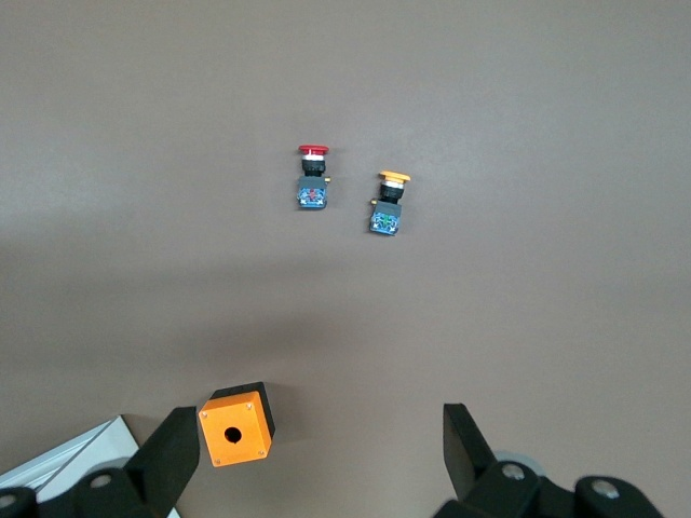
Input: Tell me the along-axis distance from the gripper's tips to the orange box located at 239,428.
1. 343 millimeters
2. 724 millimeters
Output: 1
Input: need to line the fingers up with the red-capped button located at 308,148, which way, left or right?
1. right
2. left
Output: 2
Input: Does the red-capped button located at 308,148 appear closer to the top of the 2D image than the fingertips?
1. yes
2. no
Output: 1
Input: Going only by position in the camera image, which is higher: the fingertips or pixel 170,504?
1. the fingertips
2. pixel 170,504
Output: 1
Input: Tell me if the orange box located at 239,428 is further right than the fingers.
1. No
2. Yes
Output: 1
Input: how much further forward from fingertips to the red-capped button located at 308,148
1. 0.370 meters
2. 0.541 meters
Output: 1
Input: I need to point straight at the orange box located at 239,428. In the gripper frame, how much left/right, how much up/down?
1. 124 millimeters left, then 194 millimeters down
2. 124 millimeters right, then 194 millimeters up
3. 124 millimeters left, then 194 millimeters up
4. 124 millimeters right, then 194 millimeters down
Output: 1
